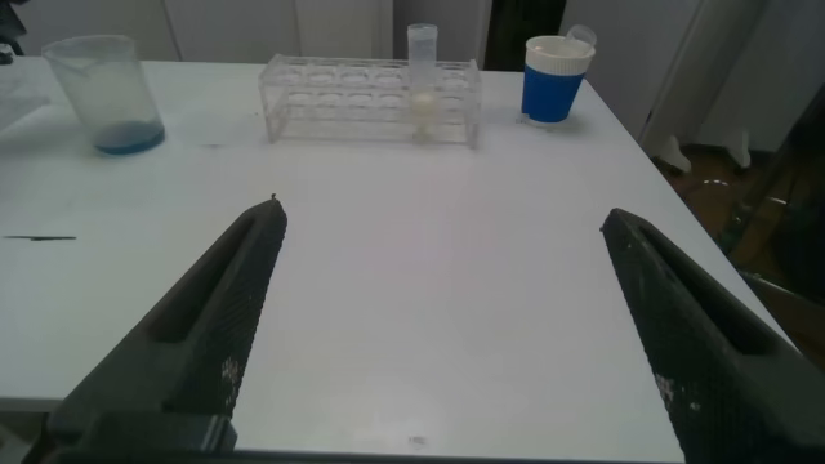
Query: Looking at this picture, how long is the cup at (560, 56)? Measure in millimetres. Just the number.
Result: 101
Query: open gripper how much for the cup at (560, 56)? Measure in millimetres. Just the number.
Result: 66
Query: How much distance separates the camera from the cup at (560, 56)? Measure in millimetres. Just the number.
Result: 501
